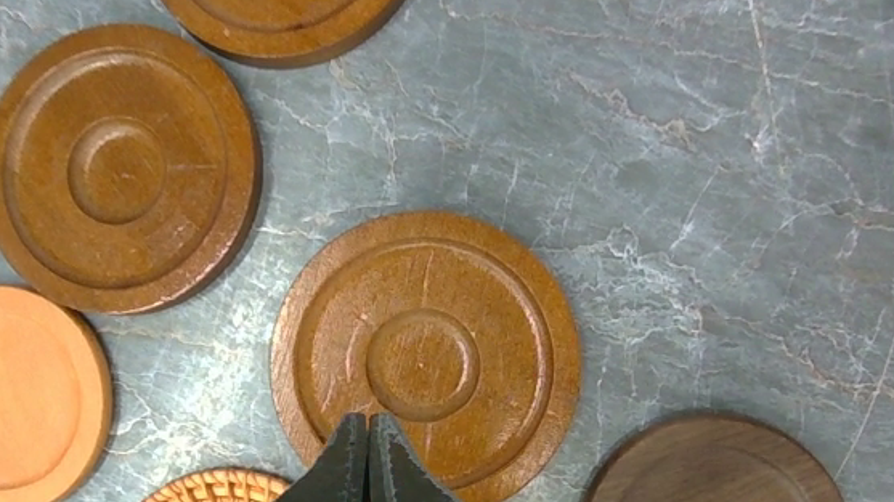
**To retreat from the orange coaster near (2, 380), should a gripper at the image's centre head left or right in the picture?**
Right.

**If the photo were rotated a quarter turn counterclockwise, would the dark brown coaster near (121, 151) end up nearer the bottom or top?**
Bottom.

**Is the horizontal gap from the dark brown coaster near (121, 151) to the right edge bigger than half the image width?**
Yes.

